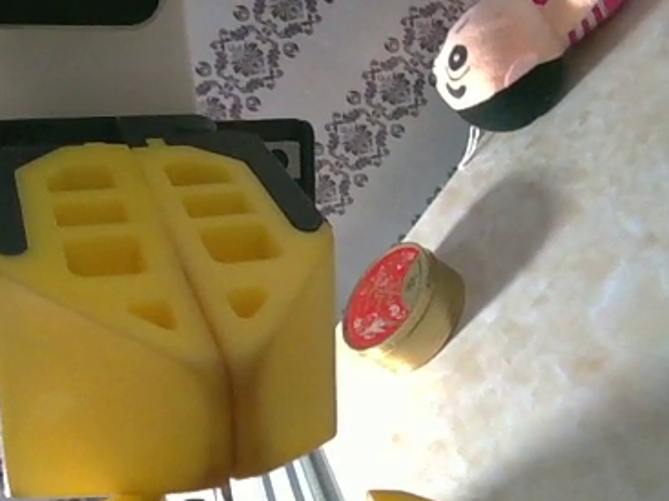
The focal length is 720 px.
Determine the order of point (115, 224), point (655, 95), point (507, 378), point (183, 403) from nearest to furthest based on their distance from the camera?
point (183, 403)
point (115, 224)
point (507, 378)
point (655, 95)

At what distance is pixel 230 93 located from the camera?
2.156 feet

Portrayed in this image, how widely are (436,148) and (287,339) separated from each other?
25.90 inches

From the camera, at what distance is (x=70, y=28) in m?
0.141

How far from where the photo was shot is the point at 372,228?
73.9 centimetres

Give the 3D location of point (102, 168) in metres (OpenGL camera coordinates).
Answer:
(-0.039, 0.014, -0.117)

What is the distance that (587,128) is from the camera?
1.801 feet

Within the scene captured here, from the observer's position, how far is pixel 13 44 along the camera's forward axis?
0.139 meters

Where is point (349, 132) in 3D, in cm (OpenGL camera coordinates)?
(1.3, 11.4, -69.9)

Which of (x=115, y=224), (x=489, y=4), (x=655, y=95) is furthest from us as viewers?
(x=489, y=4)

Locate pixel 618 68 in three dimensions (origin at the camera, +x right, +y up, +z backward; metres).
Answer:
(0.210, 0.136, -0.556)

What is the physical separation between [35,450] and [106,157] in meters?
0.053

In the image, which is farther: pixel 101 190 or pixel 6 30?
pixel 6 30

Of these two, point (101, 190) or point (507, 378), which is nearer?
point (101, 190)

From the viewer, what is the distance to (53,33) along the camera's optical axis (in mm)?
141

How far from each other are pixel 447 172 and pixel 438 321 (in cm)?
24.3

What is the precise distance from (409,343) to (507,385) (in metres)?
0.088

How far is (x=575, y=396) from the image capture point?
1.396 ft

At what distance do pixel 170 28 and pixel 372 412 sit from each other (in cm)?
45.9

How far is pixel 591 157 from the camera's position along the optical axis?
20.76 inches

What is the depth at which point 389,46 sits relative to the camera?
682 millimetres

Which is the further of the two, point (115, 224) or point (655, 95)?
point (655, 95)

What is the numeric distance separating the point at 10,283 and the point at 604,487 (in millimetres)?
362
